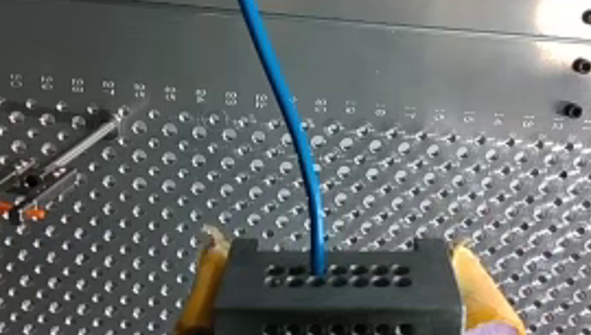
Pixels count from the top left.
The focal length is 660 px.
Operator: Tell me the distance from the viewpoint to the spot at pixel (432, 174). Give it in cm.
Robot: 45 centimetres
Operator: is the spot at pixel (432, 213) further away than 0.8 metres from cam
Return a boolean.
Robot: false
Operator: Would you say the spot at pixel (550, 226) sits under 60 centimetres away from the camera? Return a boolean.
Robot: true
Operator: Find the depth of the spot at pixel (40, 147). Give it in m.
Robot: 0.45 metres
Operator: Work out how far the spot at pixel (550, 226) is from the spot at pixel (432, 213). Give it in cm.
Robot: 9 centimetres
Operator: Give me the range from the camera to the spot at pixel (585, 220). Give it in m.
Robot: 0.45 metres
